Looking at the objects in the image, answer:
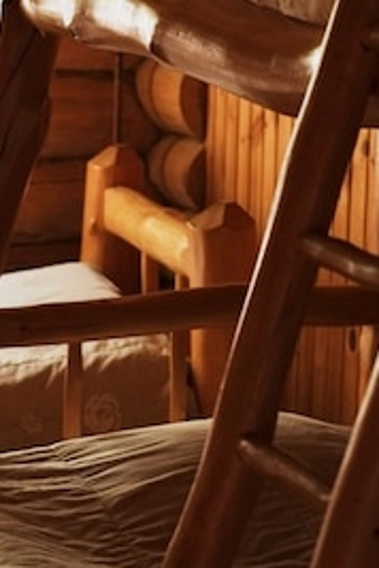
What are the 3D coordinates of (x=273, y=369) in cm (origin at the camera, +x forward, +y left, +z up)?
(290, -12, -12)

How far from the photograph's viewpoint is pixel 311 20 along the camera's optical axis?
122 inches

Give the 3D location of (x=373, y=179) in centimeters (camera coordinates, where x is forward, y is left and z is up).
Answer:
(516, -45, 26)

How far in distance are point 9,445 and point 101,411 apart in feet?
0.87

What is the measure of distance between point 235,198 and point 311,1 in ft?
9.80

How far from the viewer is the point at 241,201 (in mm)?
6012

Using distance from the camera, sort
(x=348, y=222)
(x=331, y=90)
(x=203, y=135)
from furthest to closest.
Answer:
(x=203, y=135), (x=348, y=222), (x=331, y=90)

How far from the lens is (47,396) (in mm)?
5237

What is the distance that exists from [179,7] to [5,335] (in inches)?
44.0

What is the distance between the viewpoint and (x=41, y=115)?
4431 millimetres

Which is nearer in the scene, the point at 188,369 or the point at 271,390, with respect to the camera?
the point at 271,390

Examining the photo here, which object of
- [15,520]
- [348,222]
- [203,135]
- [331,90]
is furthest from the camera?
[203,135]

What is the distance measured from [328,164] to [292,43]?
0.30 meters

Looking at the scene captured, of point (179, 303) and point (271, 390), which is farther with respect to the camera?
point (179, 303)

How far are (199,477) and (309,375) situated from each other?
275 centimetres

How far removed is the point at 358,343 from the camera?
5.29 metres

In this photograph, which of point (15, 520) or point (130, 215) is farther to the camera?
point (130, 215)

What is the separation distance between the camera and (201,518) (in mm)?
2898

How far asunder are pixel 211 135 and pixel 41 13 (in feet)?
6.66

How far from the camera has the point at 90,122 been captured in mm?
6523

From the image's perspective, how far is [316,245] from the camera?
111 inches

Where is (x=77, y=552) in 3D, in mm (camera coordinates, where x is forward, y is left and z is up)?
(3884, 208, -498)

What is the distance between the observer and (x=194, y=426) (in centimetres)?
442
